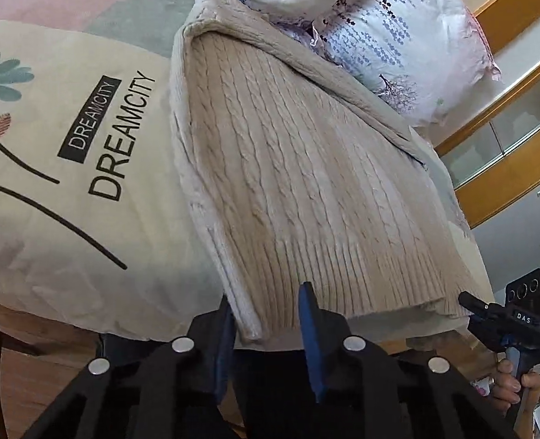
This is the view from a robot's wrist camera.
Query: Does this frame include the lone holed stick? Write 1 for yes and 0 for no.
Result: 0
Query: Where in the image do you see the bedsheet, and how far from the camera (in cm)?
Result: (43, 144), 9.4 centimetres
